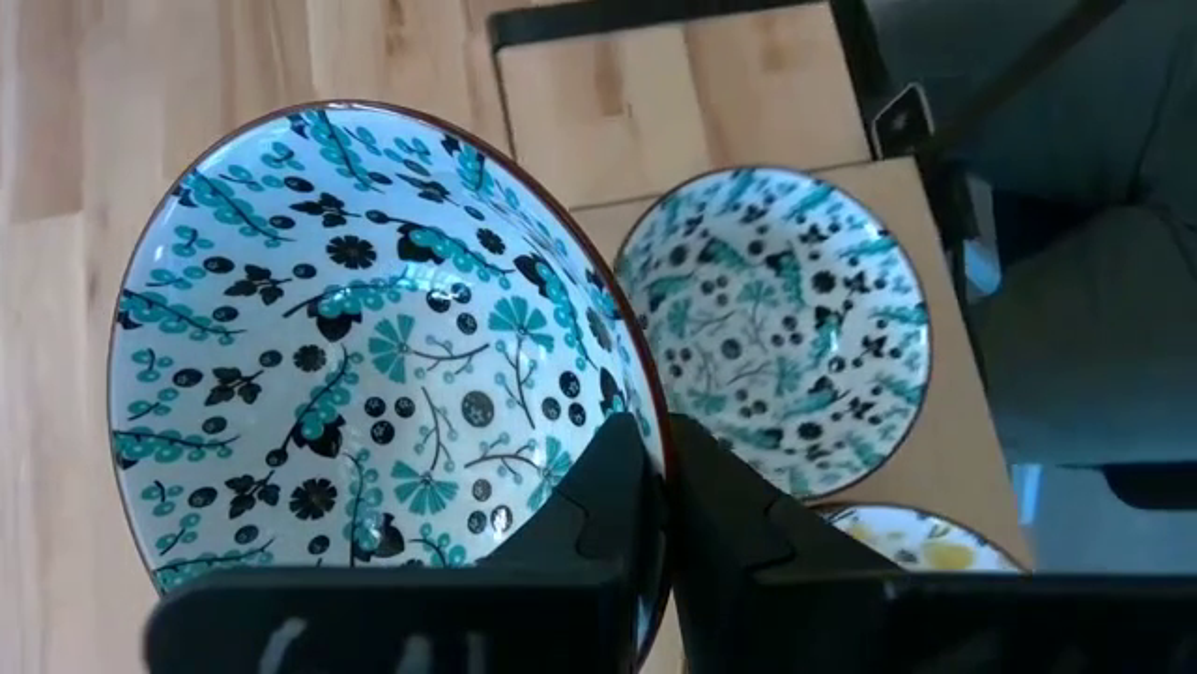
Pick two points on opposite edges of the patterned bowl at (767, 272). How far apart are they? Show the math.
Real size ≈ 12.0 cm
Edges: (642, 216), (914, 414)
Size in pixels = √((914 − 642)² + (414 − 216)²) = 336 px
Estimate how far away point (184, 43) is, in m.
0.343
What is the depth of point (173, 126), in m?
0.336
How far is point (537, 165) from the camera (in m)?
0.335
